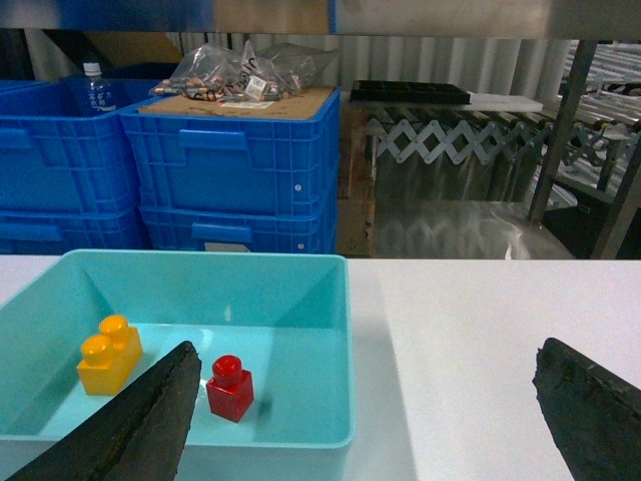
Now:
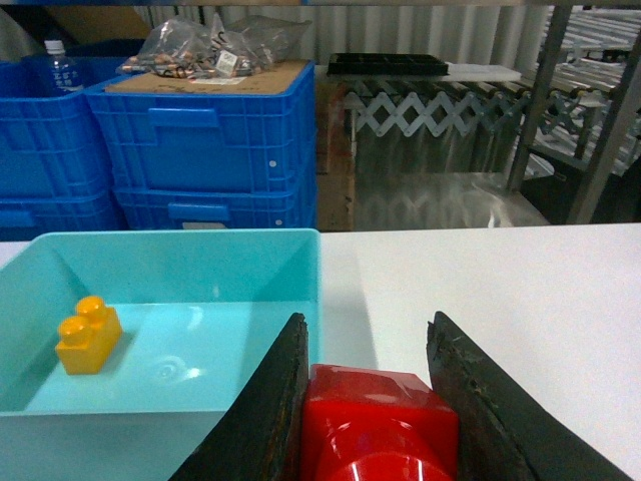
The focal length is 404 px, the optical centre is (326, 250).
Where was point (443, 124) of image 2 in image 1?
[463, 152]
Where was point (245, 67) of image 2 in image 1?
[273, 92]
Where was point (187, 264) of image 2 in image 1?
[211, 286]
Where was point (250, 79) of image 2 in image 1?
[278, 104]
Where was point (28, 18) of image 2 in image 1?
[67, 42]
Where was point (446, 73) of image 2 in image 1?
[467, 102]
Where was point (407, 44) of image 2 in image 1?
[427, 73]
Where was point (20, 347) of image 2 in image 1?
[42, 364]
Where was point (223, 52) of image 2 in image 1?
[253, 77]
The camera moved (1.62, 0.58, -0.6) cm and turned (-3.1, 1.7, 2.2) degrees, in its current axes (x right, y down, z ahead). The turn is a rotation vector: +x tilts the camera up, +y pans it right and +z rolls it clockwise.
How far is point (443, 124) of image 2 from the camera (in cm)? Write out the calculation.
Same point in image 1: (463, 152)
Lens distortion: small
Without the rotation = (463, 152) rotated by (3.1, -1.7, -2.2) degrees = (447, 125)
Disparity in x = 447 − 443 = 4 px, too small to triangulate
Depth ≈ 152.4 cm
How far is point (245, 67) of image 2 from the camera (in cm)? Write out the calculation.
Same point in image 1: (273, 92)
Lens distortion: small
Without the rotation = (273, 92) rotated by (3.1, -1.7, -2.2) degrees = (253, 68)
Disparity in x = 253 − 245 = 8 px, too small to triangulate
Depth ≈ 79.1 cm
